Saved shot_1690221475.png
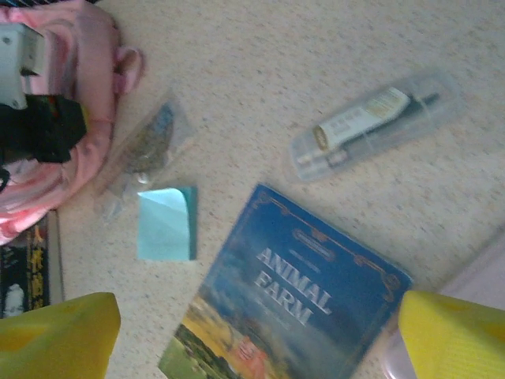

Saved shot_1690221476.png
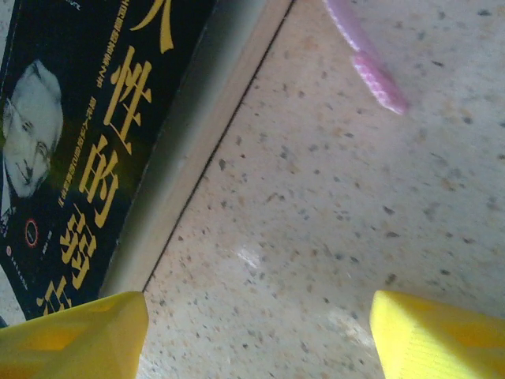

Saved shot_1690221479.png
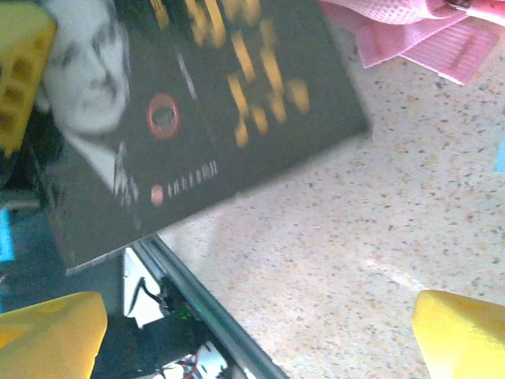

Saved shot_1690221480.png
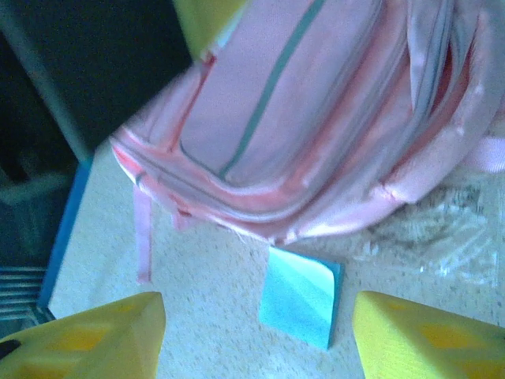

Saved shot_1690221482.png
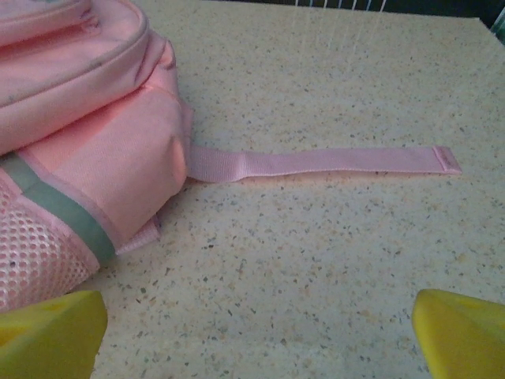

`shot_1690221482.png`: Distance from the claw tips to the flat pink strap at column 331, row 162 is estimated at 6 inches.
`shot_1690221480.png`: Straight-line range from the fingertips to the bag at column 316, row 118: 7 inches.
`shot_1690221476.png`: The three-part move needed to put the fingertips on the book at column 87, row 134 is 3 inches to the left, 1 inch up and 2 inches forward.
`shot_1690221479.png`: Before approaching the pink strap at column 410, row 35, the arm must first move 4 inches to the right and 3 inches up.
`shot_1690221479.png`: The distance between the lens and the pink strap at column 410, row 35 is 7 inches.
